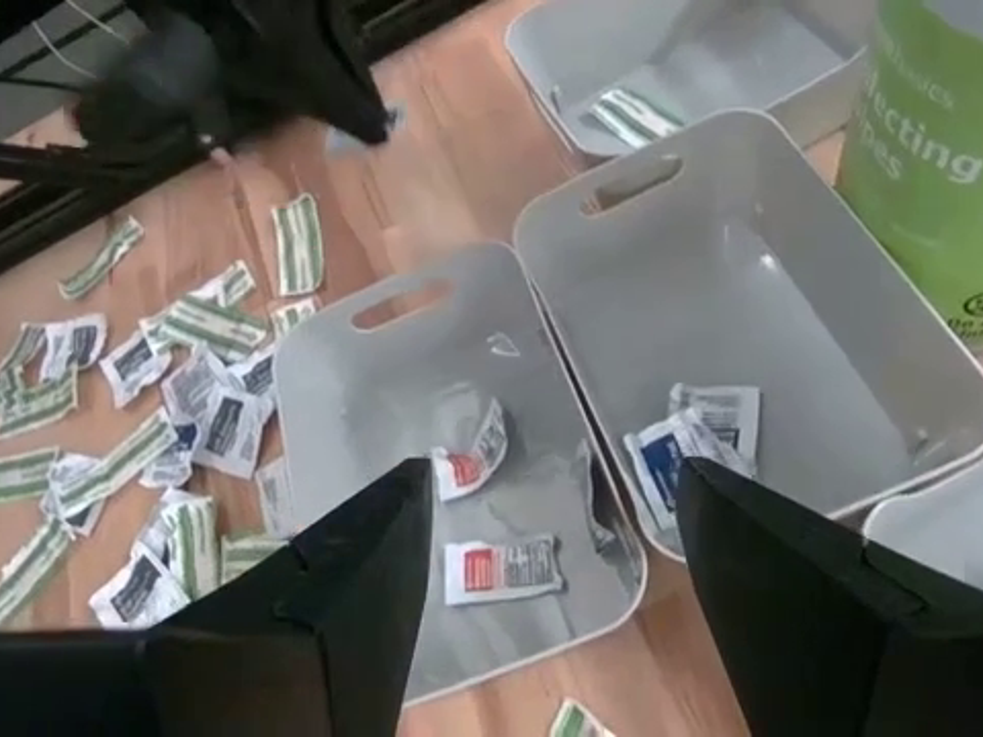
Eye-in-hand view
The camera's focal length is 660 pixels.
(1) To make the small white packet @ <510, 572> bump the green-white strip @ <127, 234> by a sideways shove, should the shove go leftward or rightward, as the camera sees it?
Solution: leftward
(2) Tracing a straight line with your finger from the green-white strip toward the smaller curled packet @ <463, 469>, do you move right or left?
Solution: right
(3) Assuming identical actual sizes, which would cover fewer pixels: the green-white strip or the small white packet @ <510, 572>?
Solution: the green-white strip
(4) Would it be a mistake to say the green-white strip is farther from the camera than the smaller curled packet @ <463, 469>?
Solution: no
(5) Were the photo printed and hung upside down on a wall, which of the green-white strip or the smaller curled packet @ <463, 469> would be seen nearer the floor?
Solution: the green-white strip
